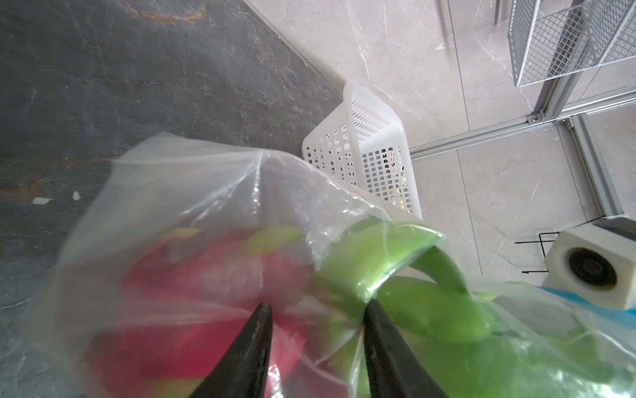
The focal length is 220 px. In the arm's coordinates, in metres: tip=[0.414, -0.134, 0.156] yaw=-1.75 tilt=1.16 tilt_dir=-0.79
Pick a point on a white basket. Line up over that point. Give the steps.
White basket: pixel (356, 147)
Going straight down, the gripper lands at: (317, 316)
Error right in the image ≈ 0.105 m
Error up in the image ≈ 0.142 m
Image right, in the arm's axes = (cos(yaw), sin(yaw)) = (cos(-1.75), sin(-1.75)) = (-0.178, -0.984)
Image up, in the arm's axes = (-sin(yaw), cos(yaw)) = (0.984, -0.178)
Move = error right × image right + error up × image up = 0.105 × (-0.178, -0.984) + 0.142 × (0.984, -0.178) = (0.121, -0.129) m
New position = tip + move = (0.414, -0.134) + (0.121, -0.129) = (0.535, -0.263) m
Length of the move = √(0.121² + (-0.129)²) = 0.177 m
Lined up to begin with (within 0.02 m)? 0.177 ≥ 0.02, so no
